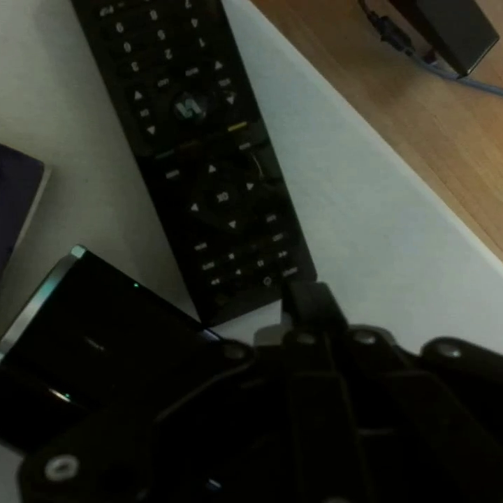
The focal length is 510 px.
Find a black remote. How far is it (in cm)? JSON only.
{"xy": [161, 40], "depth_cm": 19.8}
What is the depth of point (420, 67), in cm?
89.6
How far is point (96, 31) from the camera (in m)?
0.195
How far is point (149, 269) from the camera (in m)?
0.237
